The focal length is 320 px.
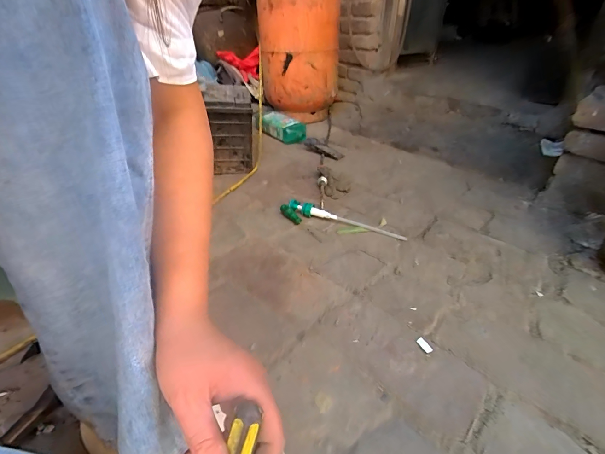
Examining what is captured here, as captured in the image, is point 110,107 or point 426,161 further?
point 426,161

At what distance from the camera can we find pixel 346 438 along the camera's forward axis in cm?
37.6

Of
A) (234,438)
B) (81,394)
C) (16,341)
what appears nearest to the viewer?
(234,438)

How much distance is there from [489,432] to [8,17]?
0.553 m

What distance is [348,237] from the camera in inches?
27.86

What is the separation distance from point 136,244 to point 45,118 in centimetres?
8.9

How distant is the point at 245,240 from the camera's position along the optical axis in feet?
2.298

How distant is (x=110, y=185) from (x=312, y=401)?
357mm

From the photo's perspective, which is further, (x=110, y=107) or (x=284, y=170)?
(x=284, y=170)

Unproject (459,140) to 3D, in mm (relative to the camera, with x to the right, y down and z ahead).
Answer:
(561, -308, 1150)

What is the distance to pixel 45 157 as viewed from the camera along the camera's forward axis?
195 millimetres

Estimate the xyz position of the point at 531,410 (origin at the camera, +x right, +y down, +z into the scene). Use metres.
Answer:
(0.287, 0.229, 0.403)

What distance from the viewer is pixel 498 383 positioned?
0.429 meters

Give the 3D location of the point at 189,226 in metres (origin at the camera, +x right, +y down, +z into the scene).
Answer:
(-0.103, 0.000, 0.294)

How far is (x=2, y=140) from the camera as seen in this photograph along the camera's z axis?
18.2 centimetres

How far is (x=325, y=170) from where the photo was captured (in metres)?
0.951

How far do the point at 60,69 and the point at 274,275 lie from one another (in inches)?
18.32

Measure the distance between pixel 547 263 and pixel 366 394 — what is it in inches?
18.15

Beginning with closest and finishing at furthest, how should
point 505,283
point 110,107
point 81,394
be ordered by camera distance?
1. point 110,107
2. point 81,394
3. point 505,283

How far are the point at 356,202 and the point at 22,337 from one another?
2.330ft

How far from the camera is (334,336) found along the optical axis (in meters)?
0.498

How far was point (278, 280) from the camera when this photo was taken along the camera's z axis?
0.595 m

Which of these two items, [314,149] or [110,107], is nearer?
[110,107]
